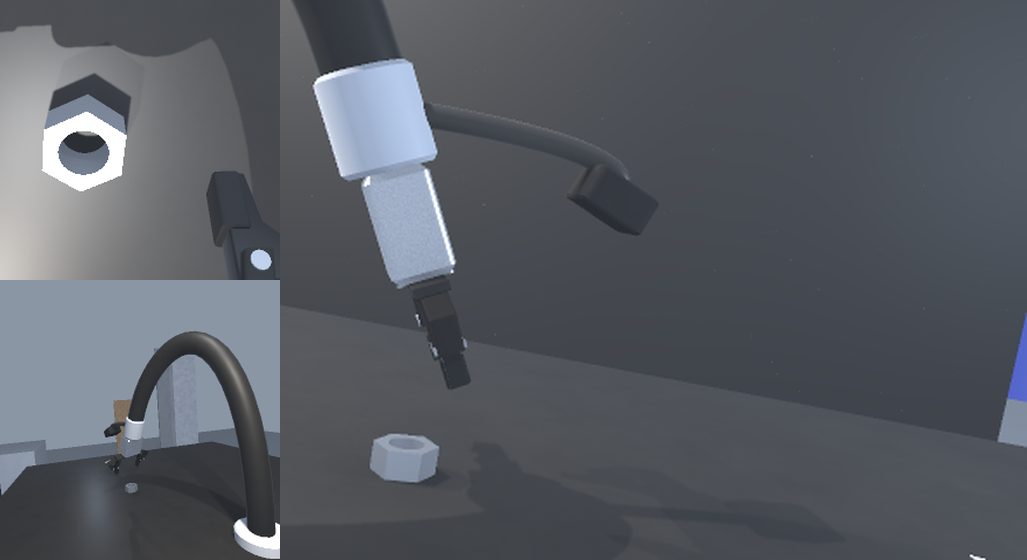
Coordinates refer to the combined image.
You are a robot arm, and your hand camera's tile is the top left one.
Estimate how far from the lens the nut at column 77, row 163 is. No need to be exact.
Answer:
18 cm
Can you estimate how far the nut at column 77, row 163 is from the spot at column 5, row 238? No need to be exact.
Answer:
6 cm
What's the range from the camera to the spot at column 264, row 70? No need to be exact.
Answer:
18 cm
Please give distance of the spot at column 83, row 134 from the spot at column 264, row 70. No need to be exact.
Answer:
8 cm
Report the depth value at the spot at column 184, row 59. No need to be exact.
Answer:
17 cm
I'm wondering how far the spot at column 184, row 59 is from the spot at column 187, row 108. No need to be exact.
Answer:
2 cm
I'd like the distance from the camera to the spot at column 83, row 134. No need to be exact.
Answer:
18 cm
